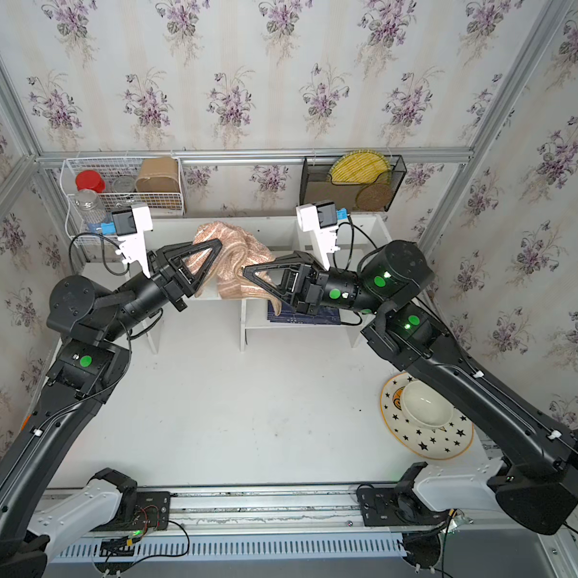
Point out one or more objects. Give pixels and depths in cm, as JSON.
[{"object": "yellow woven mat", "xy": [354, 168], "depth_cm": 96.7}, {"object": "brown cardboard box", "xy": [161, 175], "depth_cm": 88.4}, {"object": "round brown woven coaster", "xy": [372, 197], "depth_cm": 99.1}]
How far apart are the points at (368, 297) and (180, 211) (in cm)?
61.7
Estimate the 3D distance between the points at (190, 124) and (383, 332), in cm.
74.8
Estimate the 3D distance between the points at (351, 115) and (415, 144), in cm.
20.8
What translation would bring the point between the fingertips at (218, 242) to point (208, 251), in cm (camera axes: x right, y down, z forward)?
-1.4, 1.4, -0.7
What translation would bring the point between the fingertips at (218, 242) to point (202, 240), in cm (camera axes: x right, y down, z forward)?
-2.1, -0.1, -1.0
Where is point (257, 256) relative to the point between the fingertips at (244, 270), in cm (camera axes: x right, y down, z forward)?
1.8, -2.1, -0.1
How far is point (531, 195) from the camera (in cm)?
83.7
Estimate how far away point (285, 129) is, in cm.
94.8
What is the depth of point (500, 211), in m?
0.93
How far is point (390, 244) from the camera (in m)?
0.43
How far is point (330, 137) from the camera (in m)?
0.96
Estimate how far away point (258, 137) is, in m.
0.96
